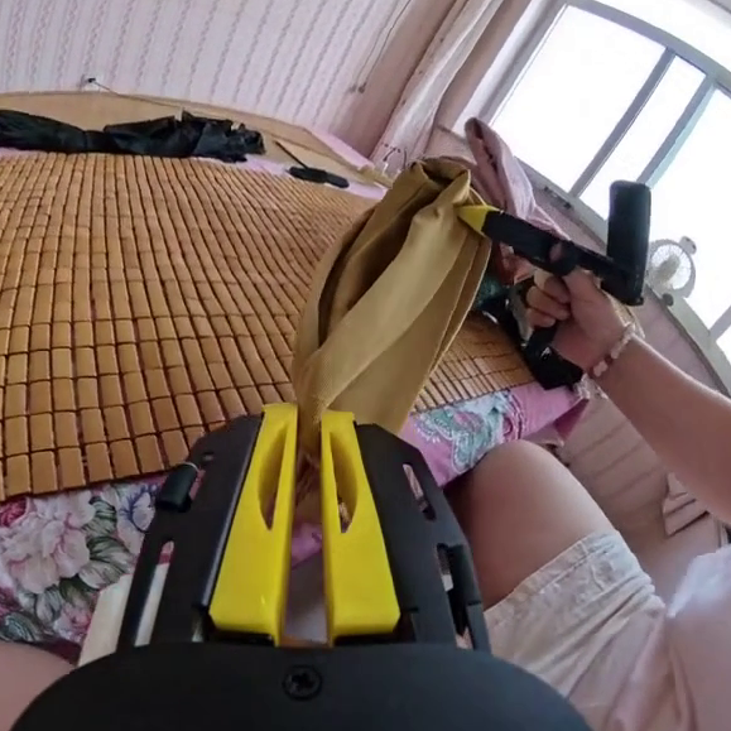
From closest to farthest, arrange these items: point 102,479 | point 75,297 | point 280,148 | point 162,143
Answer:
1. point 102,479
2. point 75,297
3. point 162,143
4. point 280,148

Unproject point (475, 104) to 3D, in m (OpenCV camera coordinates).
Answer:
(0.800, -1.803, 2.070)

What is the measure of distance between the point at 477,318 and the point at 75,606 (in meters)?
0.996

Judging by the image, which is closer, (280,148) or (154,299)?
(154,299)

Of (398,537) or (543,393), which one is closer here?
(398,537)

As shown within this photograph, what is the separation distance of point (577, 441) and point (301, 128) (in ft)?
7.975

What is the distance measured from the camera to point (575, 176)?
1855 millimetres

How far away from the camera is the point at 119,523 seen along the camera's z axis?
250mm

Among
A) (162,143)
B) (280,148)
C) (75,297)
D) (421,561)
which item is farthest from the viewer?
(280,148)

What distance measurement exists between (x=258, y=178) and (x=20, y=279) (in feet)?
2.564

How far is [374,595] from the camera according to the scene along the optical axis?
0.061m

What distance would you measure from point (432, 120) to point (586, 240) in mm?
1363

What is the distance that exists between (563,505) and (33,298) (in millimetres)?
775

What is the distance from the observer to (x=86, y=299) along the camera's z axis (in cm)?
38.5

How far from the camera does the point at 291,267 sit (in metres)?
0.683

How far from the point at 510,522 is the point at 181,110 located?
1.931 metres

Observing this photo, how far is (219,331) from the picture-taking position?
0.462 m

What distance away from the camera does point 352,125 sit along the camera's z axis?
88.29 inches

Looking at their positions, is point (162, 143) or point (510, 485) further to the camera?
point (162, 143)

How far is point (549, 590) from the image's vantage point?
12.42 inches

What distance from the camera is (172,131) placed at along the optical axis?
2.834 feet

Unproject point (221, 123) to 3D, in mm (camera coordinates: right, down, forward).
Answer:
(-498, -917, 1092)

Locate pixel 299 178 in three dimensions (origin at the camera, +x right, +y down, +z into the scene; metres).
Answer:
(-0.210, -0.650, 1.136)
